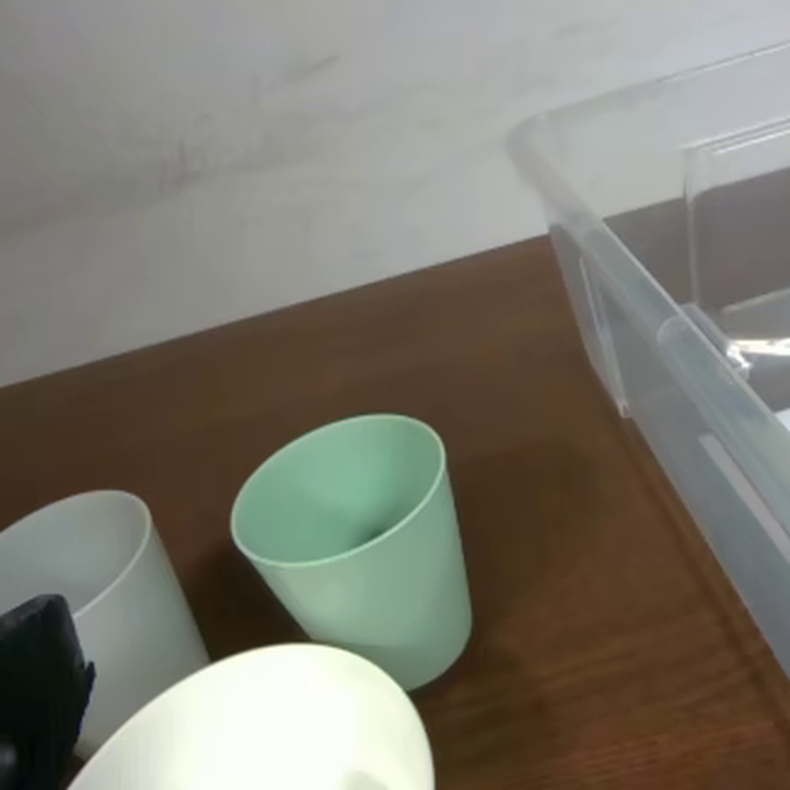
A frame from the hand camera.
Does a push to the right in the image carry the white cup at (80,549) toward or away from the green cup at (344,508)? toward
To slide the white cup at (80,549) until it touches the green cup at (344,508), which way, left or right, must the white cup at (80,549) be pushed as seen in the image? right
